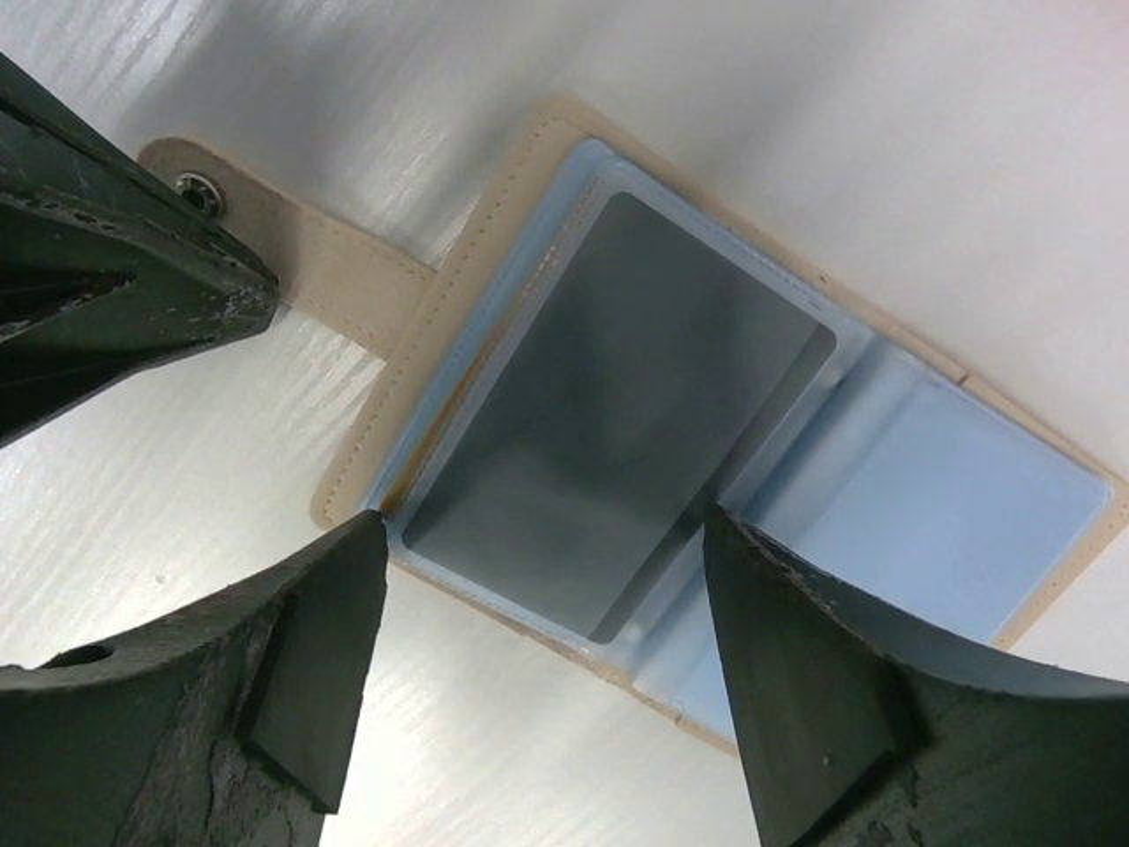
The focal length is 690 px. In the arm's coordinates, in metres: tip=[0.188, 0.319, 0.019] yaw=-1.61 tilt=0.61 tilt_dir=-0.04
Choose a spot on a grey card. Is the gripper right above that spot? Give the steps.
Grey card: pixel (600, 408)
Going straight down, the gripper lands at: (547, 518)
Offset right in the picture: about 0.011 m
Offset up in the picture: about 0.024 m
Picture right, in the arm's axes = (cos(yaw), sin(yaw)) = (cos(-1.61), sin(-1.61)) = (-0.039, -0.999)
Picture up, in the arm's axes = (-sin(yaw), cos(yaw)) = (0.999, -0.039)
Move = offset right * picture right + offset up * picture up = 0.011 * (-0.039, -0.999) + 0.024 * (0.999, -0.039) = (0.024, -0.012) m
Goal = tip + move = (0.188, 0.319) + (0.024, -0.012) = (0.212, 0.307) m
Distance to move = sqrt(0.024^2 + (-0.012)^2) = 0.027 m
Lined up (within 0.02 m)? 0.027 >= 0.02, so no
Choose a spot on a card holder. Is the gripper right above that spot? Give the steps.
Card holder: pixel (953, 510)
Going straight down, the gripper lands at: (547, 518)
Offset right in the picture: about 0.092 m
Offset up in the picture: about 0.001 m
Picture right, in the arm's axes = (cos(yaw), sin(yaw)) = (cos(-1.61), sin(-1.61)) = (-0.039, -0.999)
Picture up, in the arm's axes = (-sin(yaw), cos(yaw)) = (0.999, -0.039)
Move = offset right * picture right + offset up * picture up = 0.092 * (-0.039, -0.999) + 0.001 * (0.999, -0.039) = (-0.003, -0.092) m
Goal = tip + move = (0.188, 0.319) + (-0.003, -0.092) = (0.185, 0.227) m
Distance to move = sqrt((-0.003)^2 + (-0.092)^2) = 0.092 m
Lined up (within 0.02 m)? 0.092 >= 0.02, so no
